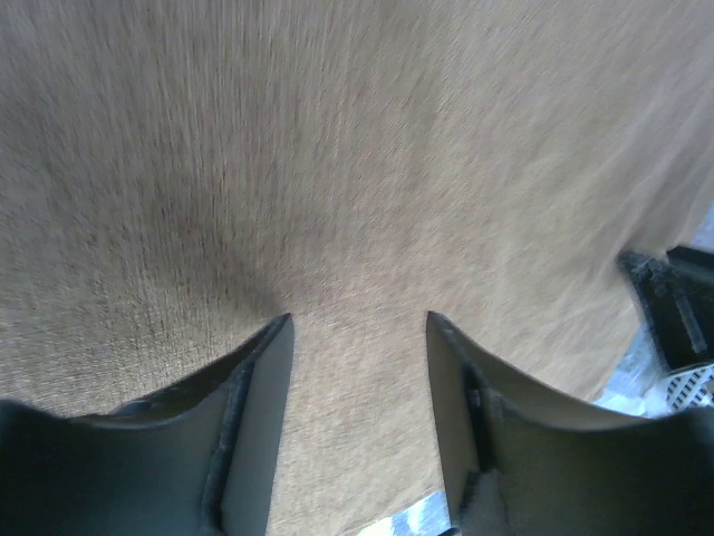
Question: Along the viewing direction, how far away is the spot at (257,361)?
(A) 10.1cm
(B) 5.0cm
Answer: (A) 10.1cm

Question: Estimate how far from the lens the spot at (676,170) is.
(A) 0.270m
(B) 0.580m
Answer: (A) 0.270m

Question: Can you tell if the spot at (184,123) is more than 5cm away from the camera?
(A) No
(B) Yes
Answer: (B) Yes

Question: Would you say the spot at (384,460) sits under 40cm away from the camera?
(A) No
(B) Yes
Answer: (B) Yes

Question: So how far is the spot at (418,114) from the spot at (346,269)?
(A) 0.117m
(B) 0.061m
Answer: (B) 0.061m

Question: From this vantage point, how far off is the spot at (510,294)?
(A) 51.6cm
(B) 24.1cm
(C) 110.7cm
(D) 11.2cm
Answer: (B) 24.1cm

